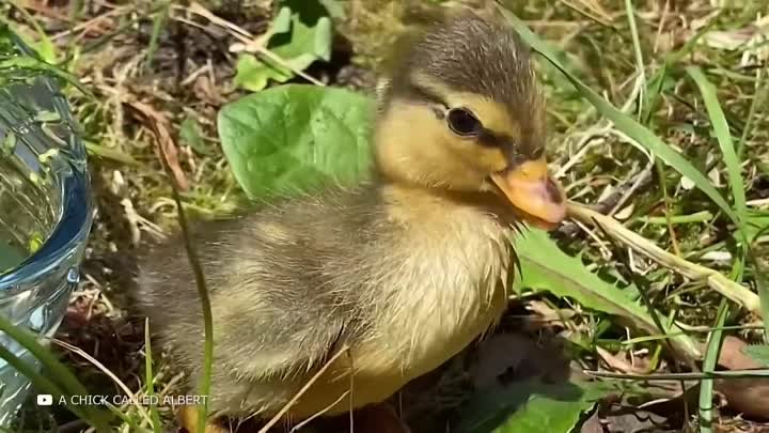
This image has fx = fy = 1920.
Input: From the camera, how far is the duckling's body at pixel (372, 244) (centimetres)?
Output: 41.4 centimeters
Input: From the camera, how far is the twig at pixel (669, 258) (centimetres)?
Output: 48.1 centimeters
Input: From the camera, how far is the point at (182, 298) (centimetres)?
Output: 43.0 centimeters
